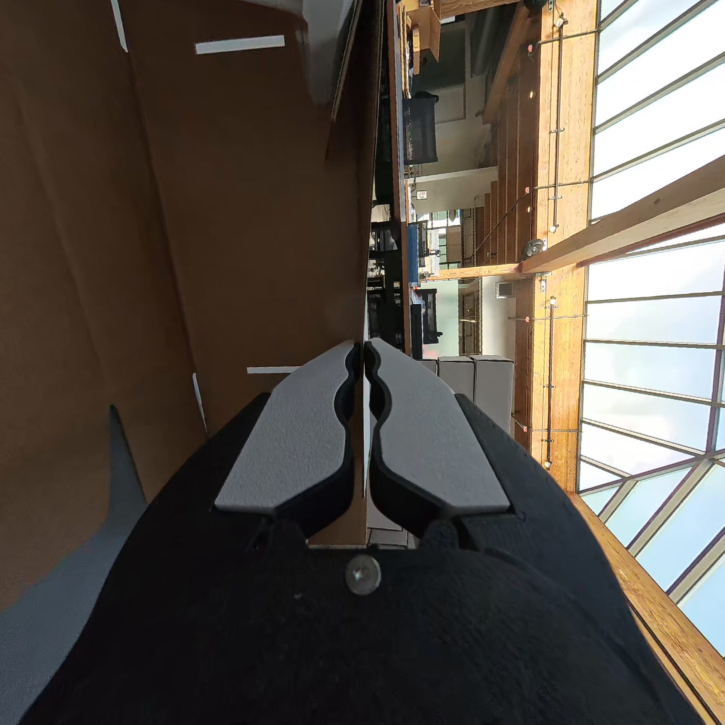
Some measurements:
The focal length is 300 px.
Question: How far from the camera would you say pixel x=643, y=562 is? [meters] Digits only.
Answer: 4.699

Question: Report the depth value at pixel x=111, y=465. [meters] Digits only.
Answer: 0.132

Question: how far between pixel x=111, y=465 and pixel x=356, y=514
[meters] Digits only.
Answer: 0.116

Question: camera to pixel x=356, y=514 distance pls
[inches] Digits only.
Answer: 6.4

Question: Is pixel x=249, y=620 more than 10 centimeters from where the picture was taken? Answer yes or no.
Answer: No

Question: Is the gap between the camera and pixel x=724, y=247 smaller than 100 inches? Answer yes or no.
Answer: No

